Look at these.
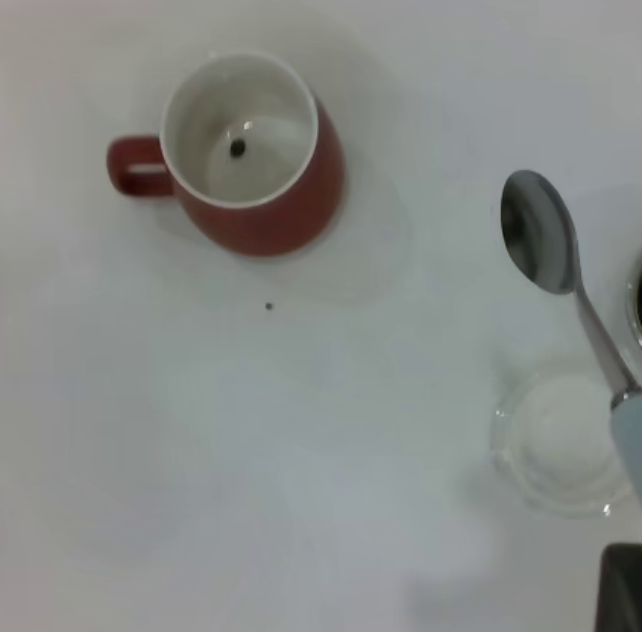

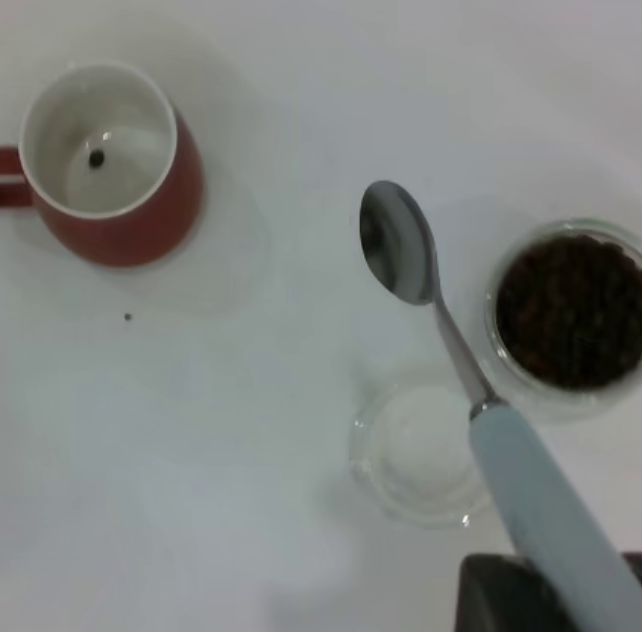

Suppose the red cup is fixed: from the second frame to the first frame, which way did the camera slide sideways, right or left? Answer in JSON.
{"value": "left"}
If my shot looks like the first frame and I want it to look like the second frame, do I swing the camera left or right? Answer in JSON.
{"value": "right"}
